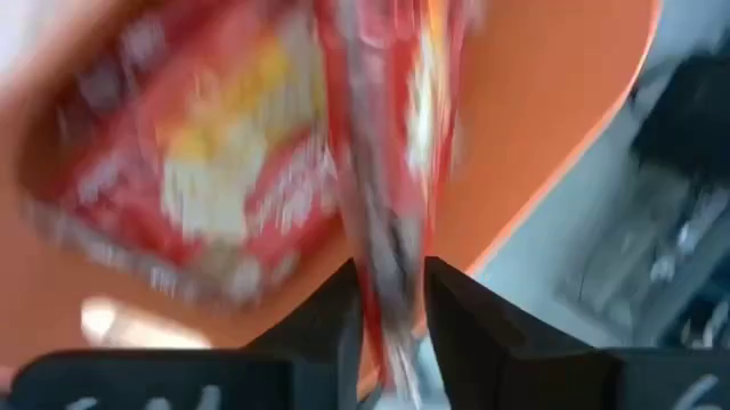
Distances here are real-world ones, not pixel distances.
direct distance point (302, 284)–point (600, 300): 102.8 in
point-to-point distance point (543, 286)–point (488, 384): 97.4 in
viewer distance to point (488, 384): 2.5 in
depth of point (600, 300): 89.7 in
point (543, 286) or point (80, 119) nearer camera: point (80, 119)
point (302, 284) range from camera: 8.5 in
camera distance difference point (507, 66) vs point (434, 260): 4.8 in
